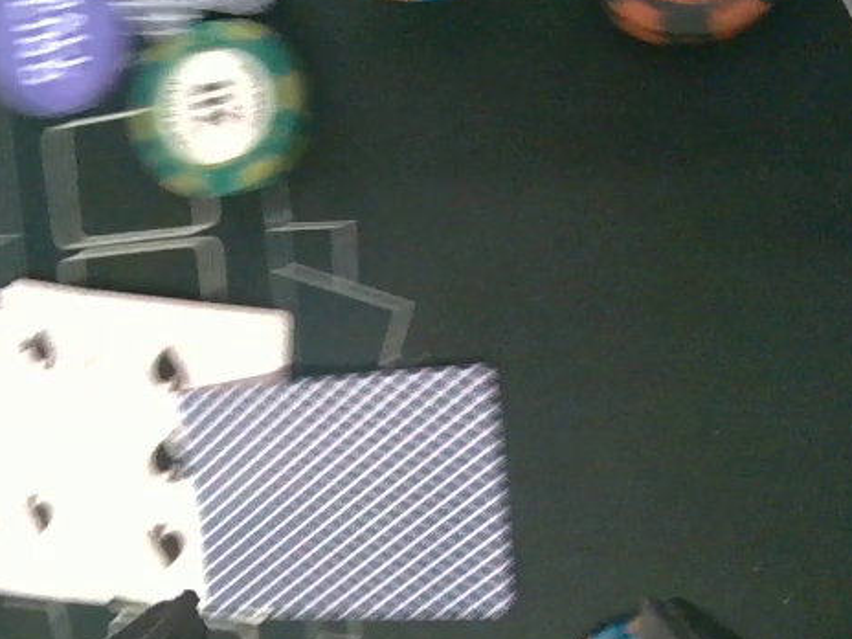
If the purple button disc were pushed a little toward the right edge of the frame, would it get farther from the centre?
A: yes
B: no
B

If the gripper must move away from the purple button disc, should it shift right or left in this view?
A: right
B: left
A

